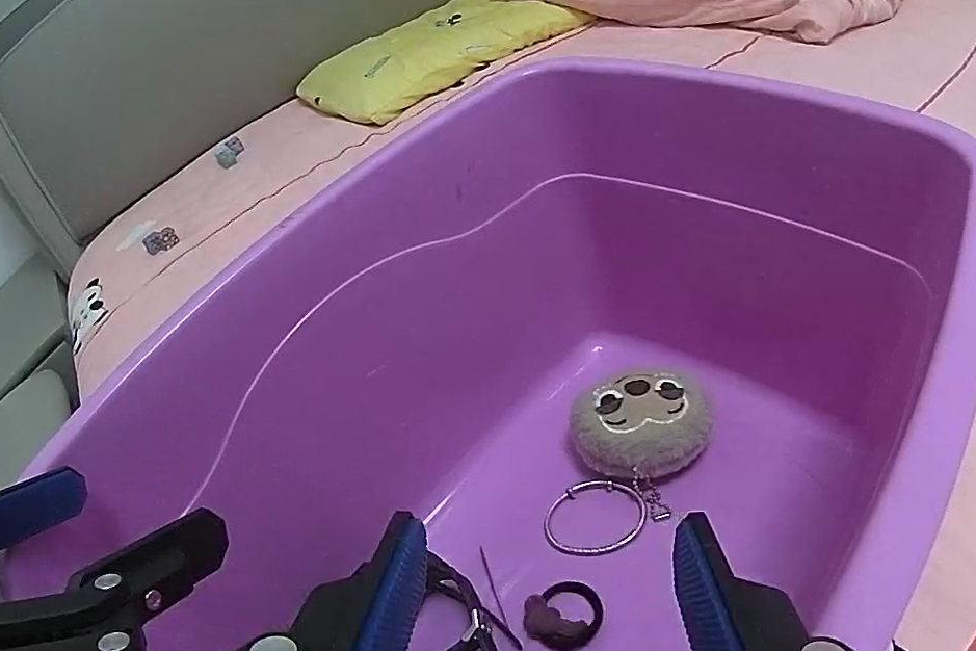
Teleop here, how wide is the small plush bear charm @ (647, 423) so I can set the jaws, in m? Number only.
0.075

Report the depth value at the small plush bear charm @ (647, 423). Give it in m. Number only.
0.329

